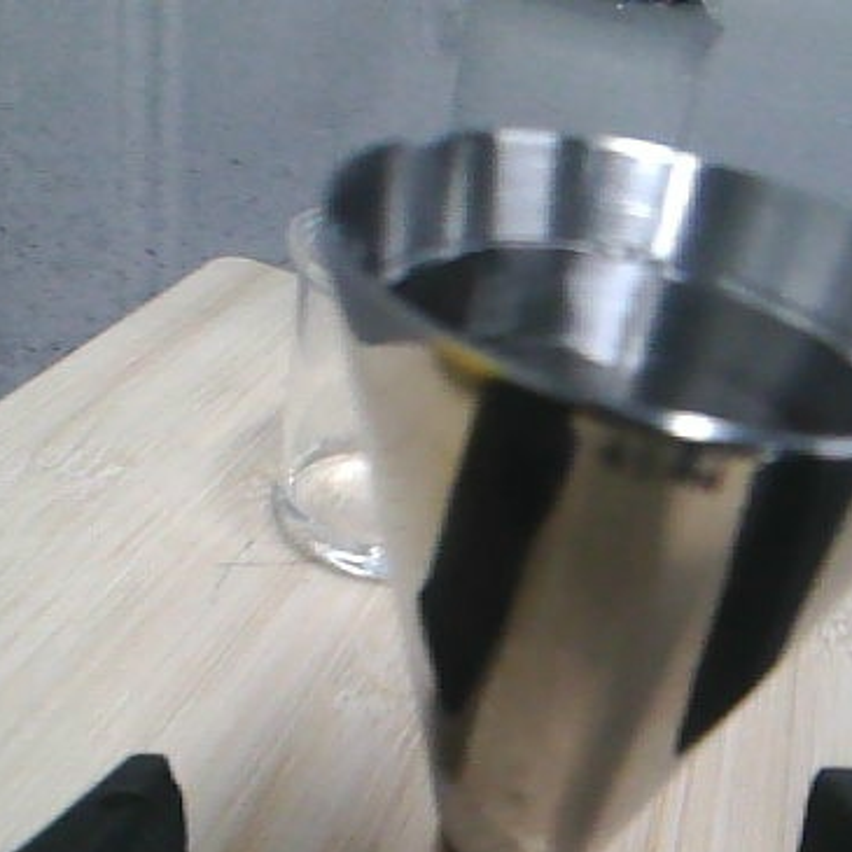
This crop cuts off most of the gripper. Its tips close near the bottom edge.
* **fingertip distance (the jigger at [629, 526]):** 0.057 m
